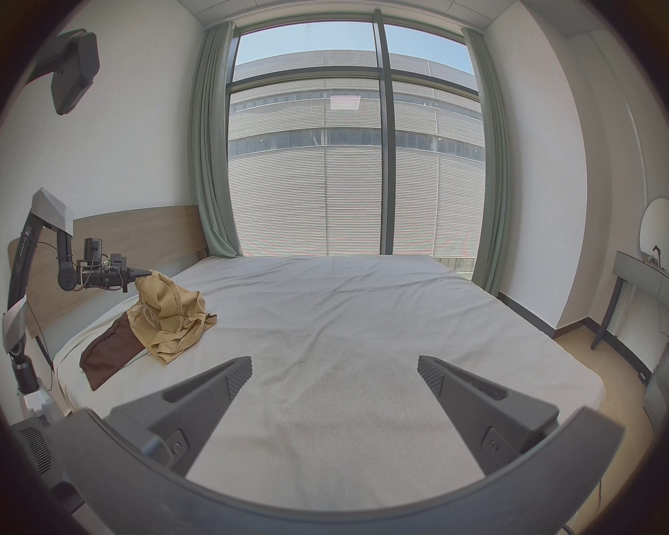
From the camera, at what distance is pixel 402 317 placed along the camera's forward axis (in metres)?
0.595

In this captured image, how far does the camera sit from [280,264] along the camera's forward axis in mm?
1215

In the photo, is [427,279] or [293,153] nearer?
[427,279]

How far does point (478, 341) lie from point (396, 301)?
0.341 metres

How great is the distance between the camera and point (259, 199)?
1424mm

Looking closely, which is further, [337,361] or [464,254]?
[464,254]

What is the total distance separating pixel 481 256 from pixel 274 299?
67.49 inches

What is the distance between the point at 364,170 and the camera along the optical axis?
1.401 metres

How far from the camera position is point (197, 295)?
573 millimetres

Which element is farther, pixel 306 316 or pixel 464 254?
pixel 464 254

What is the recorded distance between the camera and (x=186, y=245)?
1181mm

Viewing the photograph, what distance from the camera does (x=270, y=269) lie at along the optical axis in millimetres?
1123

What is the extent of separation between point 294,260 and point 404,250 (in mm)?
913

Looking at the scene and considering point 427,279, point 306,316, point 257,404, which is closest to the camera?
point 257,404

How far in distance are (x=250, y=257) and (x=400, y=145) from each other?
1542mm

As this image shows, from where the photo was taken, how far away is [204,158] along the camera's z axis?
1.123 metres

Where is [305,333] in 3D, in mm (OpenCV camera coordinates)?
(-88, 201, 534)

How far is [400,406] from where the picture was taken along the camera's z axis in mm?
291

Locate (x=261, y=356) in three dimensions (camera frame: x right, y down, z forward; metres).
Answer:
(-0.195, 0.238, 0.434)

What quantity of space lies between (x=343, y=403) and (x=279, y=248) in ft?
4.640

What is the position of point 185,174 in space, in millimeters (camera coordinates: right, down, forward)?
(-1266, -796, 1159)

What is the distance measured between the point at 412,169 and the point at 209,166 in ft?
5.440

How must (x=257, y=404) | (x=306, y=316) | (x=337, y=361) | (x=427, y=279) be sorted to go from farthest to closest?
1. (x=427, y=279)
2. (x=306, y=316)
3. (x=337, y=361)
4. (x=257, y=404)
